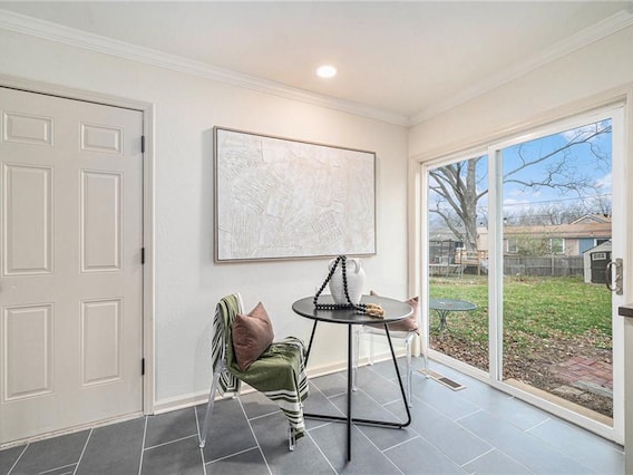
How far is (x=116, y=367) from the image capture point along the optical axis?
6.70ft

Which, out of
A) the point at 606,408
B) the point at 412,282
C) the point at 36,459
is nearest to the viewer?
the point at 36,459

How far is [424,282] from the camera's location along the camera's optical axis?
3294 mm

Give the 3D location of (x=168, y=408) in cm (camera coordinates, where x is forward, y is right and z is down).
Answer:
(217, -102, 117)

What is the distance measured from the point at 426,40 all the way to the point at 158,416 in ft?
9.84

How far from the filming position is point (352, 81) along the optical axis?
2.58 m

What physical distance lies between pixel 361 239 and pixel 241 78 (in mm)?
1686

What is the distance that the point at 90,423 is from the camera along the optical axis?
1966mm

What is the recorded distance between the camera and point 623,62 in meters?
1.92

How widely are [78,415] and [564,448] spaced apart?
9.42 feet

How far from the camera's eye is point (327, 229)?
2843 mm

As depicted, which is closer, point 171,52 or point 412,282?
point 171,52

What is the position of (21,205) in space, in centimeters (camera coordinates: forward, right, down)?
(179, -171, -18)

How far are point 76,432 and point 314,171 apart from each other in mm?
2437

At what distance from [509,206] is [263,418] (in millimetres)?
2401

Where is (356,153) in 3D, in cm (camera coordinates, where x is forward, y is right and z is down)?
(300, 36, -78)

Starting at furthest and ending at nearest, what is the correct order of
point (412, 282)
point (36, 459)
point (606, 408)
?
point (412, 282) > point (606, 408) > point (36, 459)

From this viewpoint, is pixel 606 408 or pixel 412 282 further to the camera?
pixel 412 282

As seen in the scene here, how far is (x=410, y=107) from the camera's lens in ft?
10.2

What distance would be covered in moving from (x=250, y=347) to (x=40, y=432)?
1.37 m

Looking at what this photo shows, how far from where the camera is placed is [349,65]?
2338 millimetres

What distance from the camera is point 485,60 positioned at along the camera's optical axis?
7.64 ft

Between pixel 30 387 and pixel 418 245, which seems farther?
pixel 418 245
